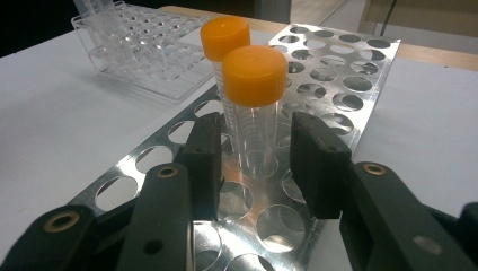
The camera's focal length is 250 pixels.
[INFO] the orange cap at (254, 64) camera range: 3.0in.
